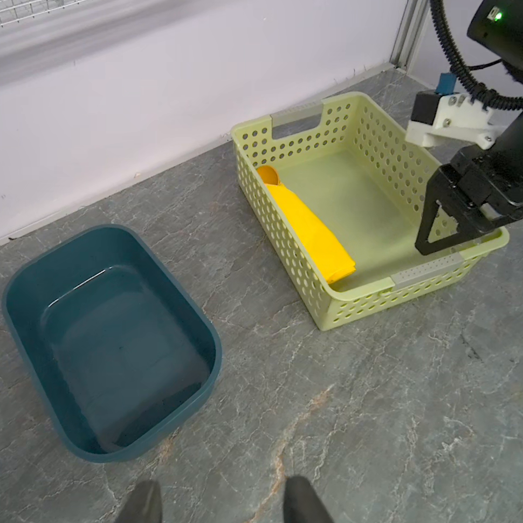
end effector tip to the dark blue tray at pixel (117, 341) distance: 35.6 centimeters
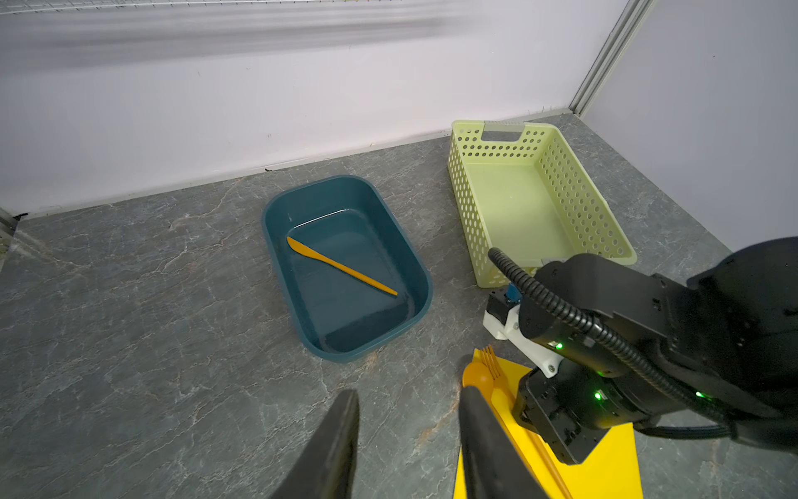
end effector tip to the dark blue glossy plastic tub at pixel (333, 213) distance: 40.1 centimeters
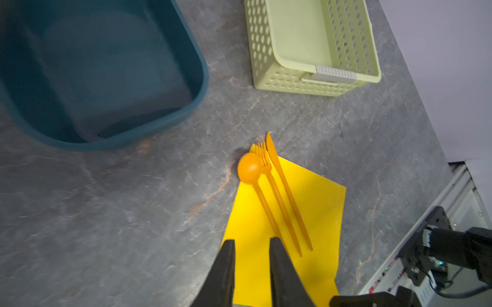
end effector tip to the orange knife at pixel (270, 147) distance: 19.7 centimeters
